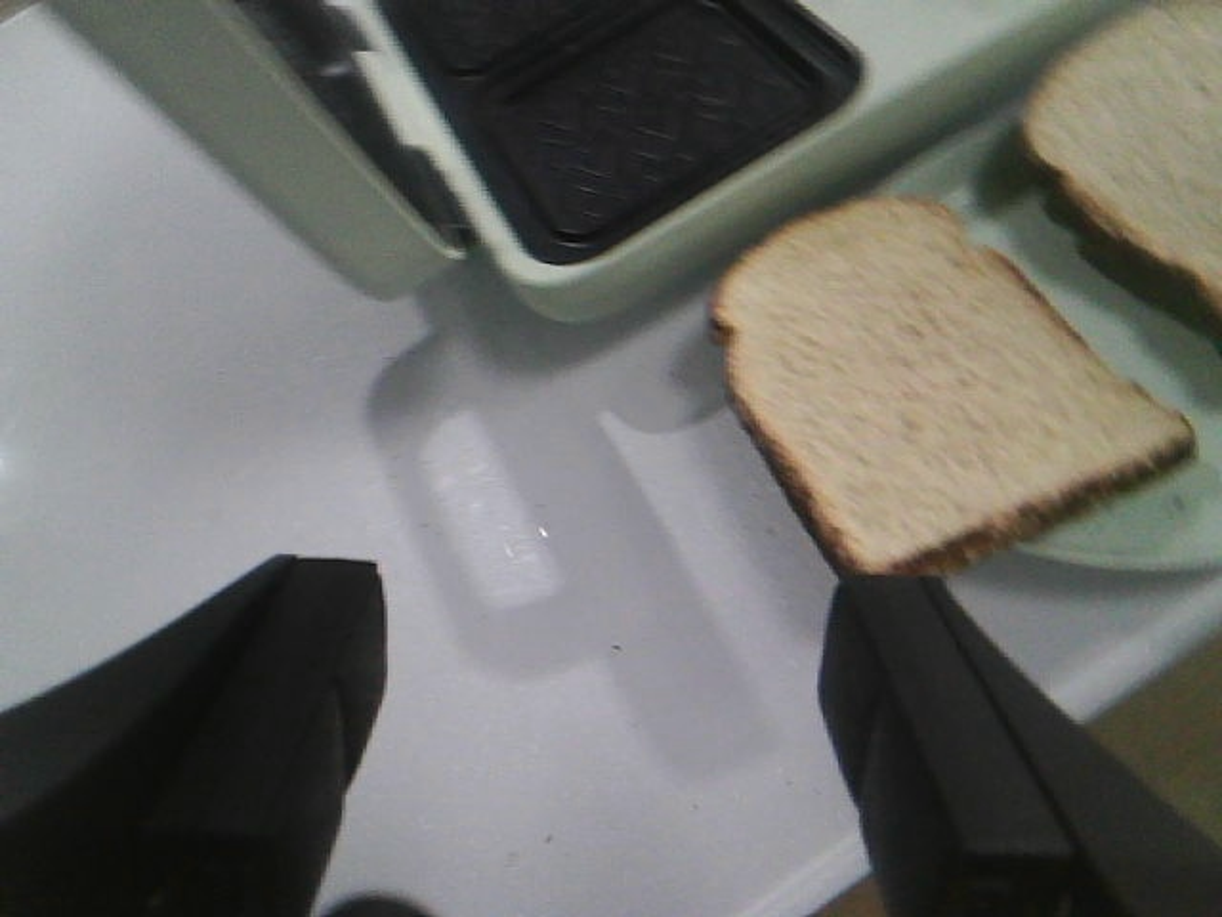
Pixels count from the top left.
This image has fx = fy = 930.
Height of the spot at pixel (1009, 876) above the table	0.21 metres
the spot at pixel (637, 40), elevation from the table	0.05 metres
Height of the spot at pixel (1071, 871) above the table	0.21 metres
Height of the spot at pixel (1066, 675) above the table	0.00 metres
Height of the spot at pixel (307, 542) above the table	0.00 metres
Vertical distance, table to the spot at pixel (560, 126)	0.05 metres
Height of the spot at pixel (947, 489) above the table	0.04 metres
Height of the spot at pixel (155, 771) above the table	0.23 metres
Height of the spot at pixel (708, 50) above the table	0.05 metres
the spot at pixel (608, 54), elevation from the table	0.05 metres
